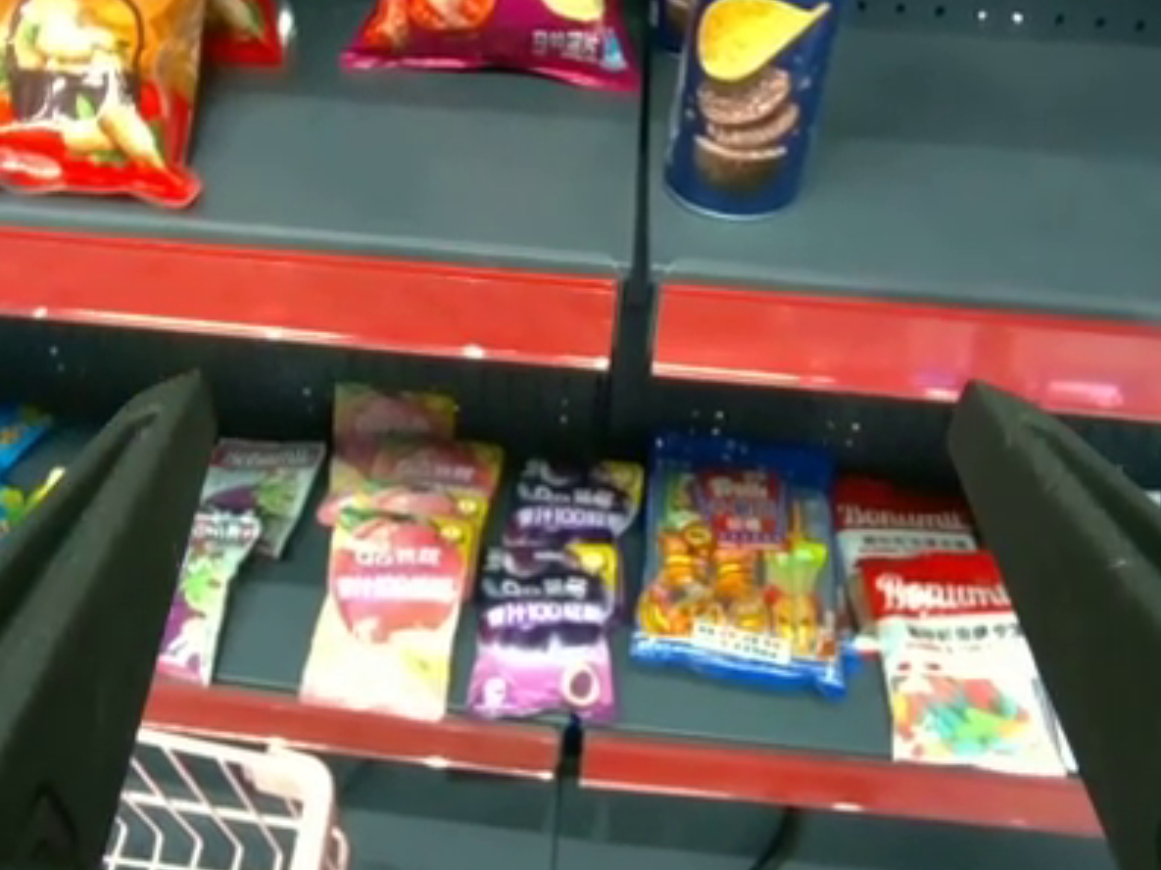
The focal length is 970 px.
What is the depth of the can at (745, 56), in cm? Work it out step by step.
Actual span ≈ 6.0 cm
Endpoints: (685, 45), (824, 72)
Apparent span = √((824 − 685)² + (72 − 45)²) = 142 px
Depth = focal length × actual span / apparent span = 970 × 6.0 / 142 = 41.0 cm
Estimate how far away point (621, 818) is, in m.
1.080
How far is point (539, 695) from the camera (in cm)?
71.4
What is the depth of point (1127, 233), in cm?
45.8
